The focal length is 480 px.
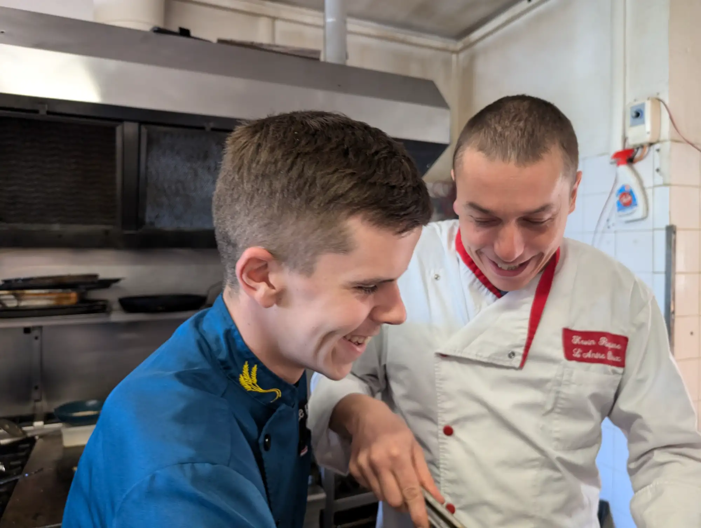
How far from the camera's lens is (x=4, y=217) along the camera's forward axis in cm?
153

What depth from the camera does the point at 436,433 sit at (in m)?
0.84

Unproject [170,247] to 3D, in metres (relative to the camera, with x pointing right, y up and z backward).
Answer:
(-0.70, 0.06, -1.85)

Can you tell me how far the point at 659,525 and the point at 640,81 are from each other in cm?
130

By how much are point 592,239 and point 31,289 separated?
1854 millimetres

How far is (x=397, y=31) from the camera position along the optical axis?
2162 millimetres

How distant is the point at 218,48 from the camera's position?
4.80 feet

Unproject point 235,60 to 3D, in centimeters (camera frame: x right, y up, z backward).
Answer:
(-36, 63, -147)

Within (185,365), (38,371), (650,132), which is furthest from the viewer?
(38,371)

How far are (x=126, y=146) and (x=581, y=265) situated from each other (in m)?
1.37

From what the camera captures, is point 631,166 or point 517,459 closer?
point 517,459

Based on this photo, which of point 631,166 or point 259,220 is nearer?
point 259,220

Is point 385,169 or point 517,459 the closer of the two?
point 385,169

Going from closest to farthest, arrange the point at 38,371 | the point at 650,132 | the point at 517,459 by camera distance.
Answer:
the point at 517,459 → the point at 650,132 → the point at 38,371

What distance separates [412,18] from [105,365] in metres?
1.88

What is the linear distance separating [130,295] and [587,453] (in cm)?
159

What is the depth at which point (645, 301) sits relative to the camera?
80 centimetres

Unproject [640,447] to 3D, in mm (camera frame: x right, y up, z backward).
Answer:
(461, -291, -757)

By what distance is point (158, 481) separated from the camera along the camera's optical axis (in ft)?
1.36

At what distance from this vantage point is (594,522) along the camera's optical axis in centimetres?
82

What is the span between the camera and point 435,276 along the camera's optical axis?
904 millimetres

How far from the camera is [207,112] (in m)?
1.45

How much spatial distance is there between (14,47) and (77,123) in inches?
10.6
